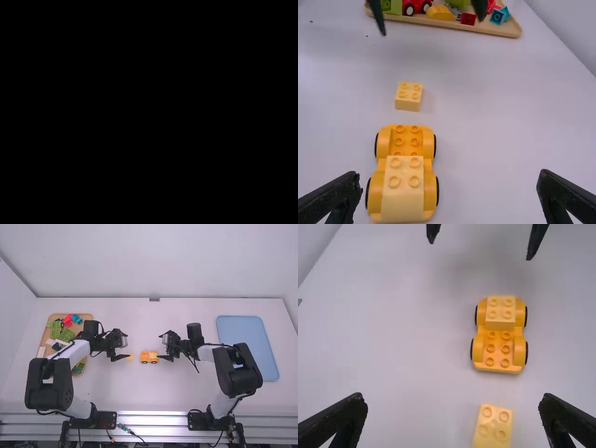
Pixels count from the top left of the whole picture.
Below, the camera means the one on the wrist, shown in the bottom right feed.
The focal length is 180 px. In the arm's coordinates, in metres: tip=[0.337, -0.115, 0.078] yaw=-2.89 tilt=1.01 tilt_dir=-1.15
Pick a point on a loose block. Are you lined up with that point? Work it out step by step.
Loose block: pixel (493, 426)
Spot straight below the gripper: (477, 421)
Gap right in the image ~ 0.014 m
Gap up in the image ~ -0.005 m
Image right, in the arm's axes = (cos(yaw), sin(yaw)) = (cos(-2.89), sin(-2.89)) = (-0.969, -0.249)
Image up, in the arm's axes = (-sin(yaw), cos(yaw)) = (0.249, -0.969)
Move = gap right * image right + gap up * image up = 0.014 * (-0.969, -0.249) + (-0.005) * (0.249, -0.969) = (-0.015, 0.001) m
Target = tip + move = (0.337, -0.115) + (-0.015, 0.001) = (0.322, -0.114) m
Length of the move = sqrt((-0.015)**2 + 0.001**2) = 0.015 m
Lined up (within 0.02 m)? 0.015 < 0.02, so yes
